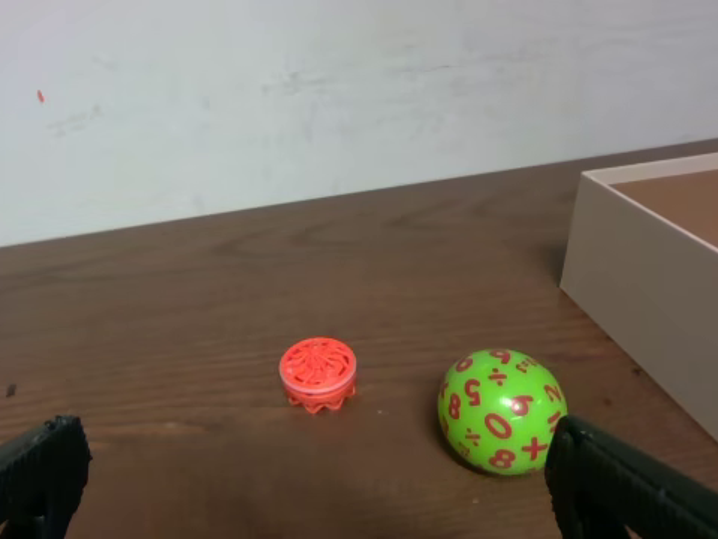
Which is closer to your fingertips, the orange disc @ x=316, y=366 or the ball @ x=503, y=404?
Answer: The ball
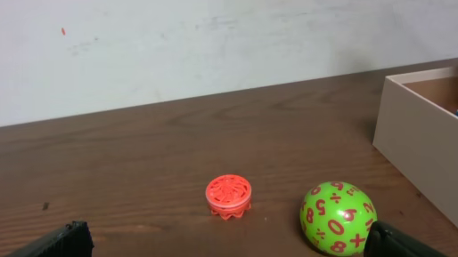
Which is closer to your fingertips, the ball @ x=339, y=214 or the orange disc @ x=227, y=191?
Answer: The ball
